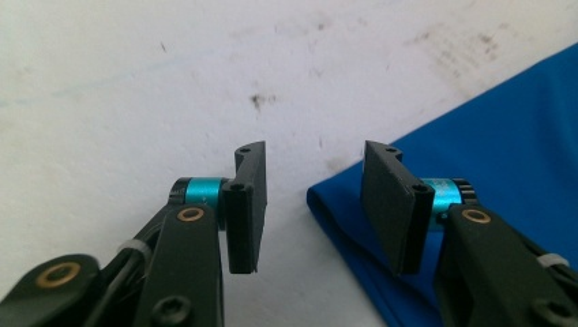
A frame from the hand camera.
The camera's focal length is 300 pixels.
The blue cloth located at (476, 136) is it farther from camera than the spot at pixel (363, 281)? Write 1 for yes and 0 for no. 1
